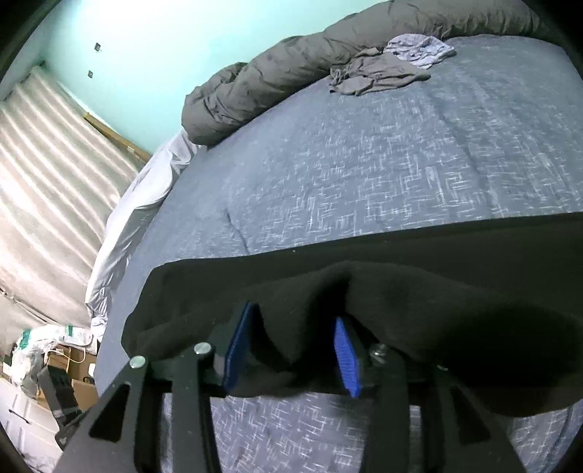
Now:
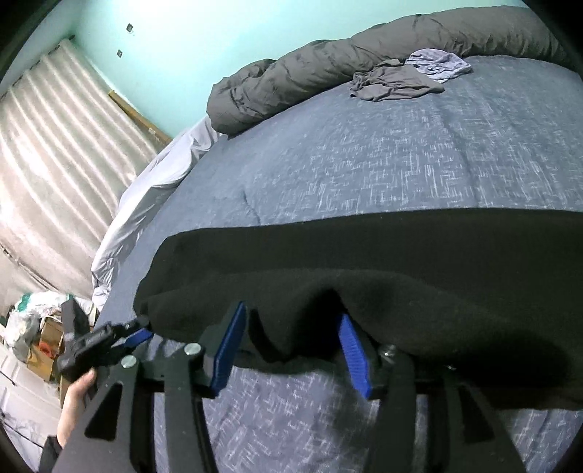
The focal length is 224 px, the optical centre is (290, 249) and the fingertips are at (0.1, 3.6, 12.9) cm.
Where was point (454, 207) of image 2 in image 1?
[466, 219]
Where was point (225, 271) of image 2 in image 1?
[217, 298]
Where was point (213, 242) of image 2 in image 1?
[201, 273]
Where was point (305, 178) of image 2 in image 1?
[290, 190]
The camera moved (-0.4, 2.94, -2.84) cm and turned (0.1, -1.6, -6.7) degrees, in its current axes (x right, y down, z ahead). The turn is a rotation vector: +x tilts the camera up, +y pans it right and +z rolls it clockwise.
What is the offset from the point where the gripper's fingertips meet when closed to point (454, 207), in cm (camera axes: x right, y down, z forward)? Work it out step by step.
Same point in image 1: (466, 219)
Lens distortion: too large to triangulate
Depth by eye ≈ 14.8 cm
Right of the camera ≈ 13.7 cm
Down from the camera ≈ -3.5 cm
Offset = (right, down, depth) - fingertips = (13.7, -3.5, 14.8) - (0.1, 3.6, 12.9) = (13.6, -7.1, 1.9) cm
If I closed now, would that point be between the fingertips? no
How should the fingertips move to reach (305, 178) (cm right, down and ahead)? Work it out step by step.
Same point in image 1: (290, 190)
Lens distortion: too large to triangulate
Depth by eye ≈ 31.9 cm
Right of the camera ≈ 2.2 cm
Down from the camera ≈ -10.6 cm
Offset = (right, down, depth) - fingertips = (2.2, -10.6, 31.9) - (0.1, 3.6, 12.9) = (2.1, -14.2, 19.0) cm
If I closed now, would that point be between the fingertips? no
